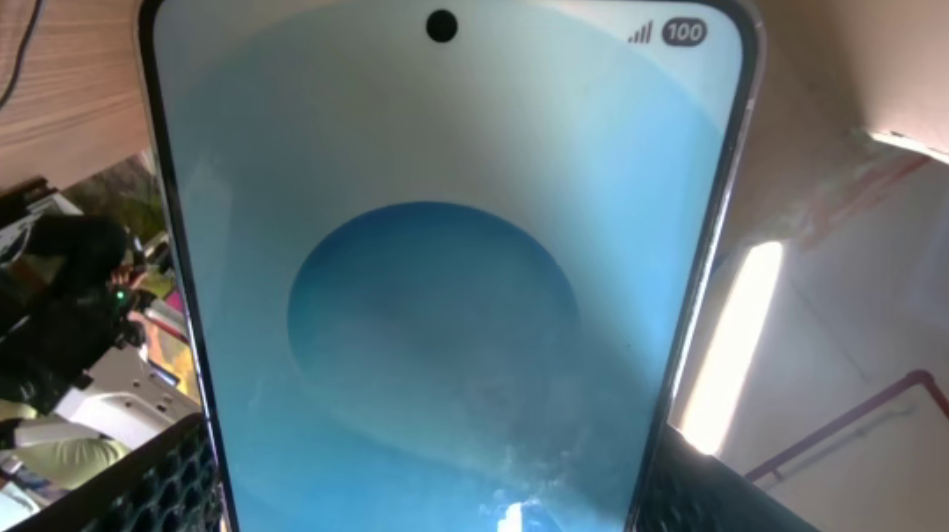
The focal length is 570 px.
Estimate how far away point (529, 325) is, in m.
0.080
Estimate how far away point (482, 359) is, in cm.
8.2
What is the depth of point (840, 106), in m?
0.879
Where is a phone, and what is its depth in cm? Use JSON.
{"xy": [449, 136], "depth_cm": 7.0}
